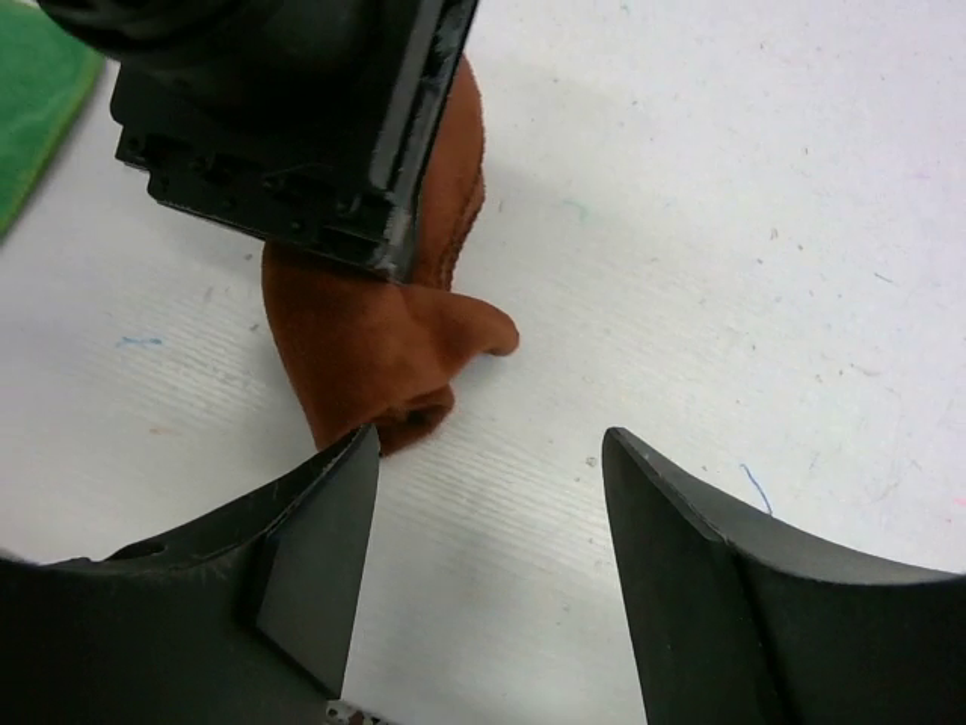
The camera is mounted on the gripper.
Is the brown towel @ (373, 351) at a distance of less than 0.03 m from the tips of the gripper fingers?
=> No.
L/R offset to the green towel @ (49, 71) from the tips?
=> 0.193 m to the left.
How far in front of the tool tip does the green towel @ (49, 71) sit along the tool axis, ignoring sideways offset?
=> About 0.182 m.
